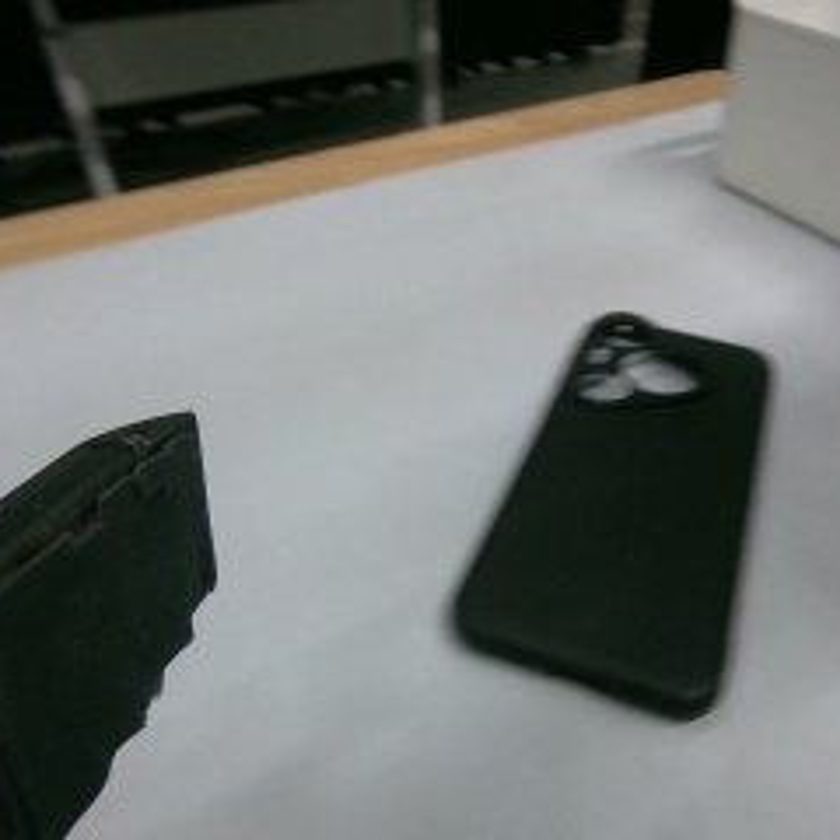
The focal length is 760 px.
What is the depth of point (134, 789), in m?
0.182
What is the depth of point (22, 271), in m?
0.351
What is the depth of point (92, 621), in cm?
6.9
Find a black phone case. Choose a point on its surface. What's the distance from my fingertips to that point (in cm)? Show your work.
Where the fingertips would meet: at (572, 470), depth ≈ 11.4 cm
Black phone case: at (596, 589), depth ≈ 21.7 cm
Forward = object depth - fingertip depth = 21.7 - 11.4 = 10.3 cm
Right of the fingertips ≈ 1.6 cm
Down from the fingertips ≈ 4.1 cm
Straight-line distance = √(forward² + right² + down²) = √(10.3² + 1.6² + 4.1²) = 11.2 cm
